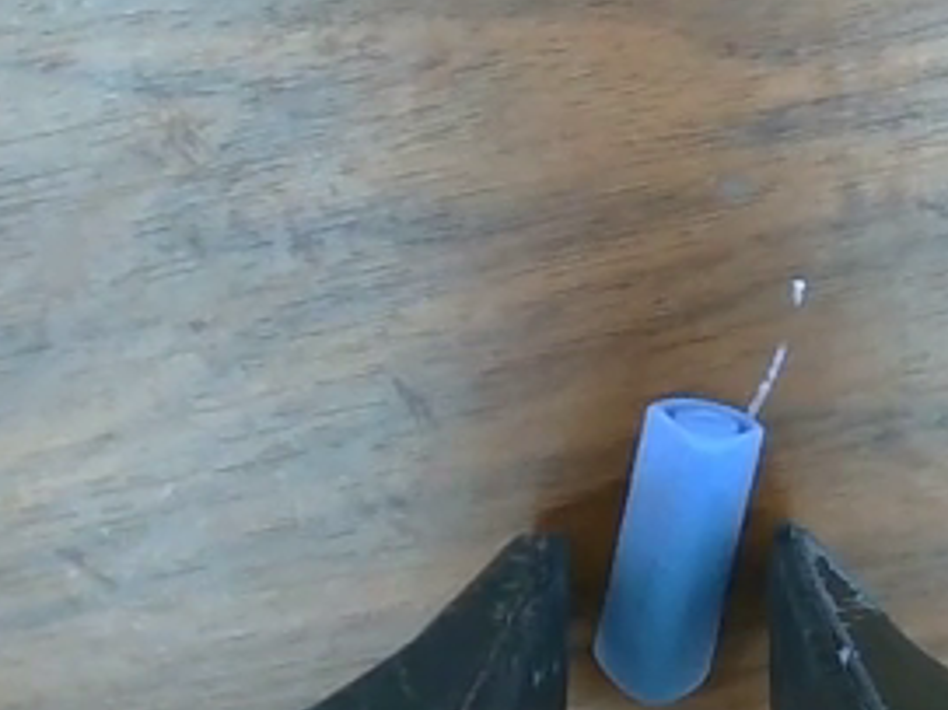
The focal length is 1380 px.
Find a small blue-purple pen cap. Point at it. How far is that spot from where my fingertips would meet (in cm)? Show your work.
Where the fingertips would meet: at (662, 565), depth: about 14.9 cm
Small blue-purple pen cap: at (697, 456), depth: about 14.0 cm
Ahead = object depth - fingertip depth = 14.0 - 14.9 = -0.9 cm
Right of the fingertips: about 0.4 cm
Down from the fingertips: about -1.2 cm
Distance = sqrt(ahead^2 + right^2 + down^2) = sqrt((-0.9)^2 + 0.4^2 + (-1.2)^2) = 1.6 cm
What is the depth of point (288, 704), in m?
0.16
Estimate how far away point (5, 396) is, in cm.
14.5
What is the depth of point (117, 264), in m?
0.14
